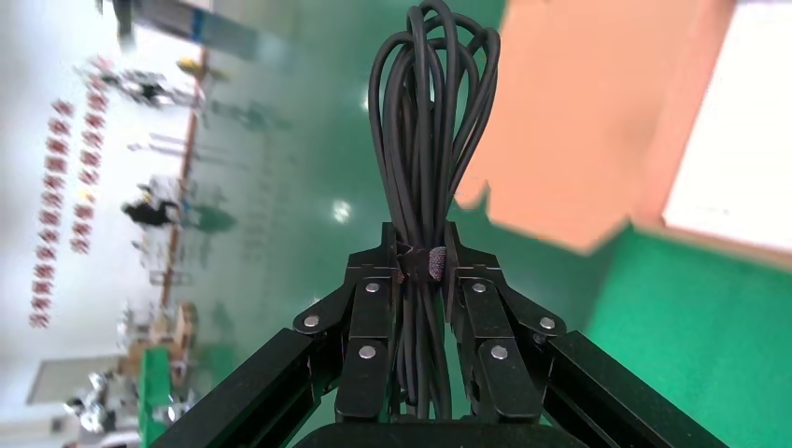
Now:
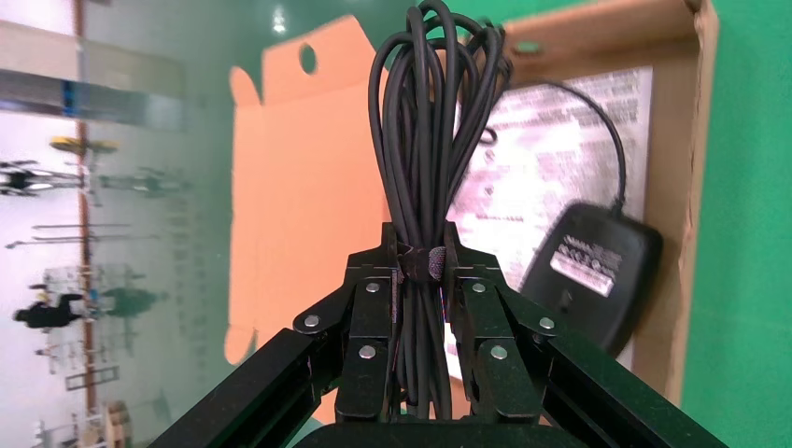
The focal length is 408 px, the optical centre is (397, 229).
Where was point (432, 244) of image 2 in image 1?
on the gripper
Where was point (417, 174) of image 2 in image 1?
moved
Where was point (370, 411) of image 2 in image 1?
on the gripper
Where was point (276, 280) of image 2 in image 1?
[519, 139]
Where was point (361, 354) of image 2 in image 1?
on the gripper
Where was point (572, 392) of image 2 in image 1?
on the gripper
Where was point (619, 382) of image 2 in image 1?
on the gripper
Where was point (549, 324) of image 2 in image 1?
on the gripper
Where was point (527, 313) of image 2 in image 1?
on the gripper
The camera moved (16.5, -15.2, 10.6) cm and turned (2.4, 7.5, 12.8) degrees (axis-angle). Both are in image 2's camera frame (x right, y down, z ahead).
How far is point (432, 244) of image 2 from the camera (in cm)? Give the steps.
Match in image 1: it moves with the camera, so can't triangulate
Depth by eye ≈ 15.5 cm
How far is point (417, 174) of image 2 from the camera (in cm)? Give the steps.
Match in image 1: it moved, so can't triangulate
Depth by eye ≈ 15.1 cm
